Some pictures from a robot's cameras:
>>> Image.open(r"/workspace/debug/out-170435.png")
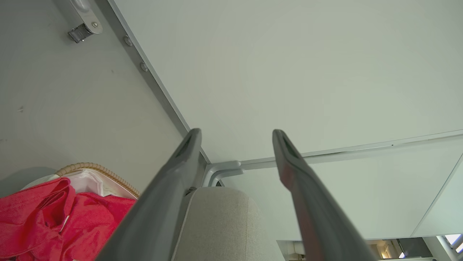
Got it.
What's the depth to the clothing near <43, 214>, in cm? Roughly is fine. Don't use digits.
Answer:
Twenty-six centimetres
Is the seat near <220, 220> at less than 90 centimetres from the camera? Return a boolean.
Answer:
True
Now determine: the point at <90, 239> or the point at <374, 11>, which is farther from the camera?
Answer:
The point at <374, 11>
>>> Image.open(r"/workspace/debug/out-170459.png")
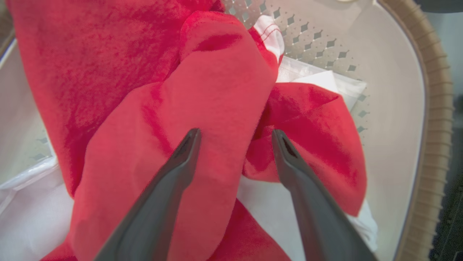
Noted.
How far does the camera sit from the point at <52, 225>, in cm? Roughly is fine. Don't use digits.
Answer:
Twelve centimetres
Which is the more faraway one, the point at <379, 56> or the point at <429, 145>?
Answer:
The point at <379, 56>
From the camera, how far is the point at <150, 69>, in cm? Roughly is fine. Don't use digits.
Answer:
Fourteen centimetres
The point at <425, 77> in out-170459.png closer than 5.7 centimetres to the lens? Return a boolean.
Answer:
False
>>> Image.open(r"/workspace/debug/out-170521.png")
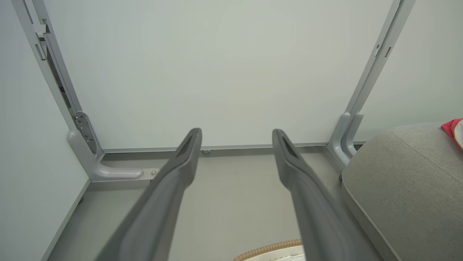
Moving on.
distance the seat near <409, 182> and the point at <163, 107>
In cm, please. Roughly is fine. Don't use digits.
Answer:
Sixty-nine centimetres
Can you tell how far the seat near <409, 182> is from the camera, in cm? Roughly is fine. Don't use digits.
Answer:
Thirty-eight centimetres
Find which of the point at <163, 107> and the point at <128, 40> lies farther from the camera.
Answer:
The point at <163, 107>
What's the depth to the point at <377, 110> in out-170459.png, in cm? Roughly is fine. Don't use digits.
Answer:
Thirteen centimetres
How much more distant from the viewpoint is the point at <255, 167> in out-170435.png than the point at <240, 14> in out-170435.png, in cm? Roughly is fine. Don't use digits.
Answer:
Forty-three centimetres
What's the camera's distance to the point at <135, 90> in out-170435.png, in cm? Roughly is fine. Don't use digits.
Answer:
Sixty-five centimetres
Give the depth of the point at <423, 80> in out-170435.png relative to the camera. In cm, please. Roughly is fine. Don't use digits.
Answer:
Fifty-four centimetres
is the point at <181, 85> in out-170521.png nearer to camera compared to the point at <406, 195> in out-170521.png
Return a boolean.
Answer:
False
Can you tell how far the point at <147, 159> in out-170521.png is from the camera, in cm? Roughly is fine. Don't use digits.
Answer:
Seventy-three centimetres
